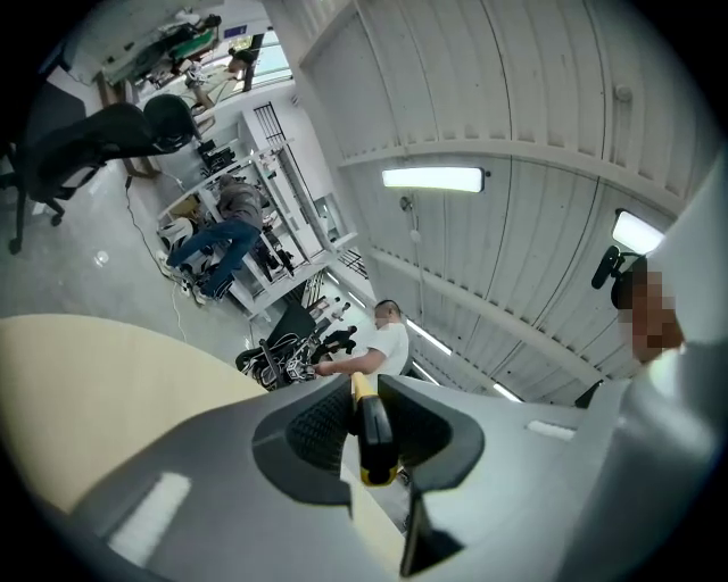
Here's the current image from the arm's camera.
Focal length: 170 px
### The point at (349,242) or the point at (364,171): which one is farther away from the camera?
The point at (349,242)

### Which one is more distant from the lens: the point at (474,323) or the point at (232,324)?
The point at (474,323)

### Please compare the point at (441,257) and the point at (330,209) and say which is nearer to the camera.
The point at (441,257)

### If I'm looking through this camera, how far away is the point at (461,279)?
Roughly 7.4 feet

